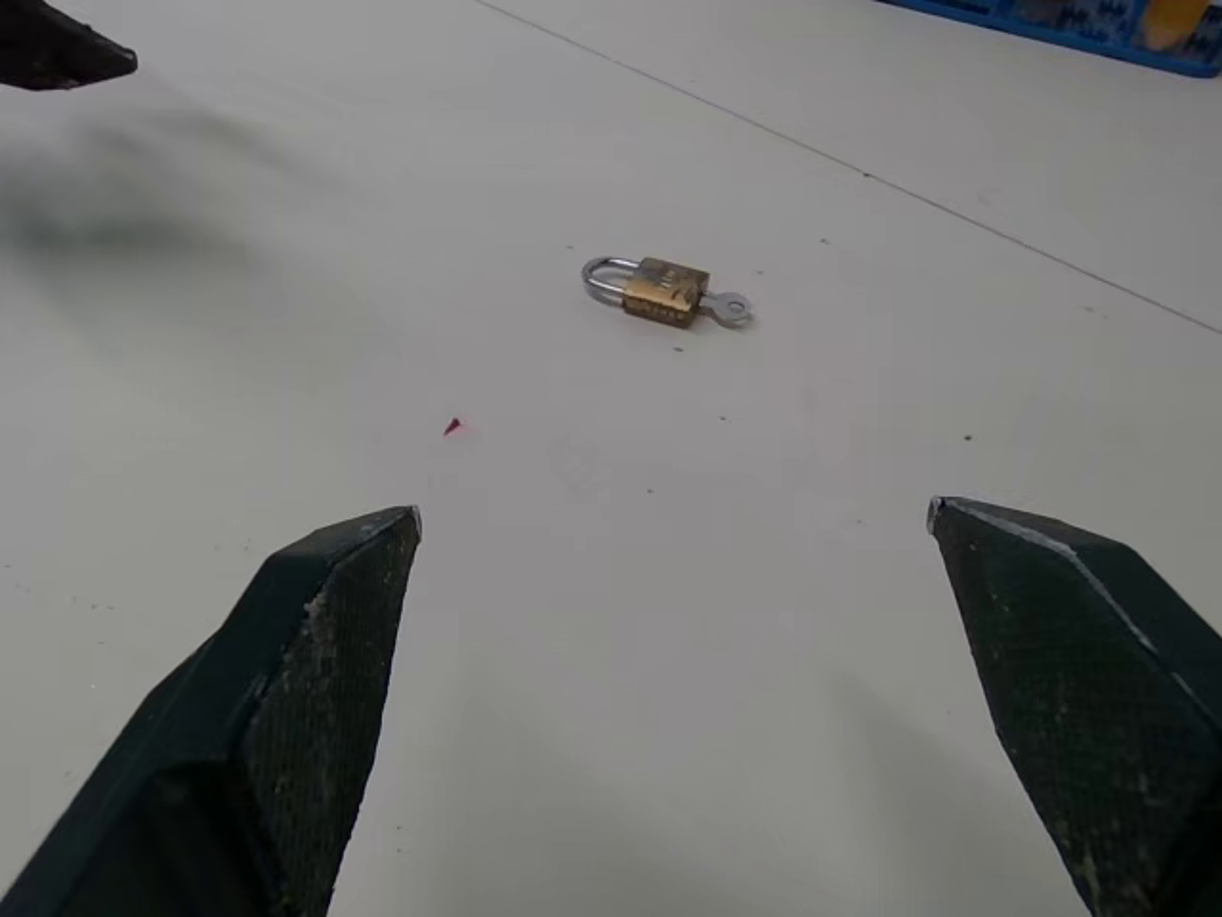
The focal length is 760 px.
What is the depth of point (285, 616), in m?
0.068
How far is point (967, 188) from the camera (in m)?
0.313
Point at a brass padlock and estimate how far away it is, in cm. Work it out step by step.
Location: (663, 291)
Endpoints: (583, 269), (749, 315)
Span in the image = √((749 - 583)² + (315 - 269)²) = 172 px
True span ≈ 5.6 cm
Distance from the camera = focal length · true span / span in the image = 760 · 5.6 / 172 = 24.7 cm
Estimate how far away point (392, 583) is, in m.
0.093
